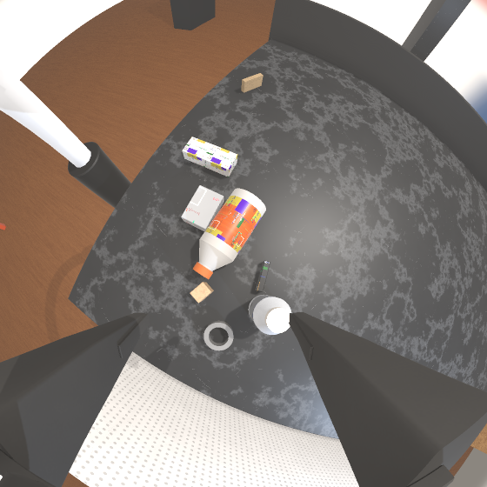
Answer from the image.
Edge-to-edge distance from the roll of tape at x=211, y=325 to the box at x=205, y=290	4.0 centimetres
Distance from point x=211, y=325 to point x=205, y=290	7.0 centimetres
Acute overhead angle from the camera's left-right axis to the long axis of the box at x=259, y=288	75°
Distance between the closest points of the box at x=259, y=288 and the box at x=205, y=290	6.9 centimetres
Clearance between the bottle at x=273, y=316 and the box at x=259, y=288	0.5 centimetres
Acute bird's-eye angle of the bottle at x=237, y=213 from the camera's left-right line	58°
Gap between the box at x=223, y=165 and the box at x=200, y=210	4.7 centimetres
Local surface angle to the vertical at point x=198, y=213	90°
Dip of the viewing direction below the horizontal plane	79°
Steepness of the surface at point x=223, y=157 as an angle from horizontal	0°
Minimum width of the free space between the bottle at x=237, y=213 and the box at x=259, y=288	4.3 centimetres
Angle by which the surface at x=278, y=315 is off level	0°
